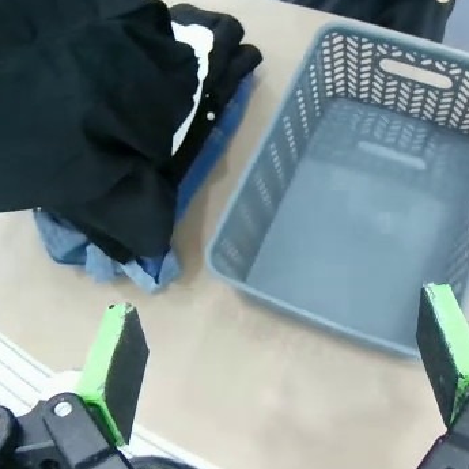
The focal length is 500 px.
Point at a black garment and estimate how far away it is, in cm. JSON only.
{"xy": [416, 15], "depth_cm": 86.2}
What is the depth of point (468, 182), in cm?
55.9
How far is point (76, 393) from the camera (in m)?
0.09
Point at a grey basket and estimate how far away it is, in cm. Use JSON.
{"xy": [362, 203], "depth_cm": 55.9}
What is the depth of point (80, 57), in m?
0.31
